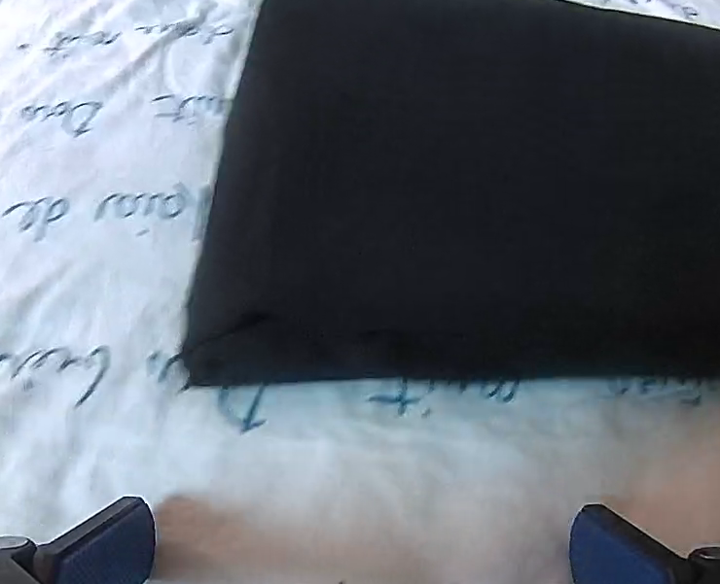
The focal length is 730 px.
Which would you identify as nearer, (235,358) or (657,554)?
(657,554)

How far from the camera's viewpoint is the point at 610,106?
24.0 centimetres

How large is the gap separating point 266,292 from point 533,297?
0.214 ft

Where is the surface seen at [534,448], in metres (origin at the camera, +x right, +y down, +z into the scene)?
(0.041, 0.037, 0.165)

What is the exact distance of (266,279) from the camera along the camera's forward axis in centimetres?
17.6

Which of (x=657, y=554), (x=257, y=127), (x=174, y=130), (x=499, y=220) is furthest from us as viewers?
(x=174, y=130)

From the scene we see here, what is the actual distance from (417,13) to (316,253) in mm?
154

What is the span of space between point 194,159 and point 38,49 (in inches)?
5.05

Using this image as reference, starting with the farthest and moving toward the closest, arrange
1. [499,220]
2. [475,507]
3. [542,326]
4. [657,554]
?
[499,220] → [542,326] → [475,507] → [657,554]

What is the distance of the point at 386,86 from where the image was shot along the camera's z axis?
0.816 ft

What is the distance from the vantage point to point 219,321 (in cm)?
17.0

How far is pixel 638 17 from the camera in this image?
0.287 meters

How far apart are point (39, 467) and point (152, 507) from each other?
0.030 m

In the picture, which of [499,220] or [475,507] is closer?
[475,507]

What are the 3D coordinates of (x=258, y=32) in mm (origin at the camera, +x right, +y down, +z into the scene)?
(-43, -110, 289)

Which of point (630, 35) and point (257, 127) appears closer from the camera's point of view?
point (257, 127)

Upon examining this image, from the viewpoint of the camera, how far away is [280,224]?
191 mm

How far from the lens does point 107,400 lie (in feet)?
0.558

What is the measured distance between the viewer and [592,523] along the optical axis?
0.412 ft

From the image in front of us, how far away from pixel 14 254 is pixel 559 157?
0.172m

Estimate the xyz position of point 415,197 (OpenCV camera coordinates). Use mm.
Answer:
(16, -27, 203)

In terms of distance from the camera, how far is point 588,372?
0.588 feet

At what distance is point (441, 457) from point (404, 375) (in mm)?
24
